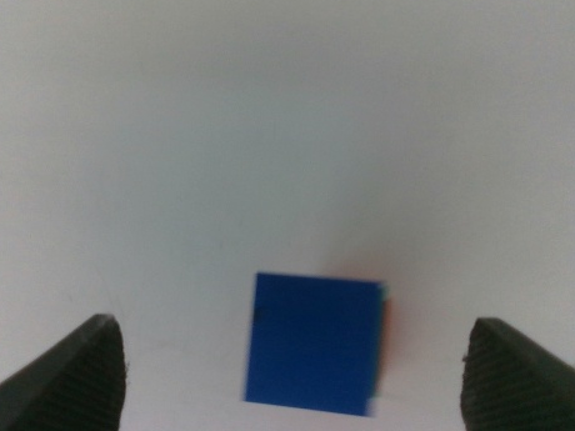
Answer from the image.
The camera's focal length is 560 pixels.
**Question:** Before I do anything, I need to know how wide the blue cube is.
A) 0.080m
B) 0.048m
**Answer:** B

**Question:** Say the depth of the blue cube.
A) 0.217m
B) 0.402m
**Answer:** A

